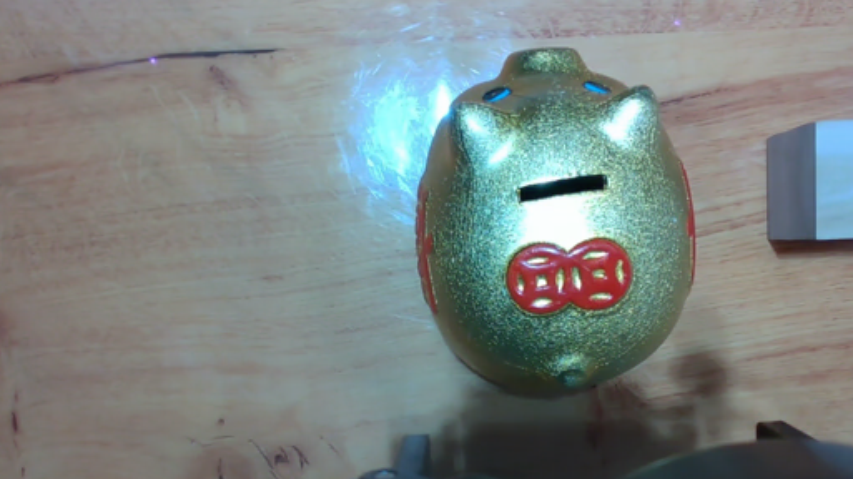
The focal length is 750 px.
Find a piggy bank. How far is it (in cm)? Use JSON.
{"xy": [556, 220], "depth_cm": 30.5}
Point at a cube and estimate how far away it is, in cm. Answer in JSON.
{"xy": [852, 187], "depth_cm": 36.5}
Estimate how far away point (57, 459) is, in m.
0.430
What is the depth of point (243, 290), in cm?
42.9
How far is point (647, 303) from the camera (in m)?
0.318
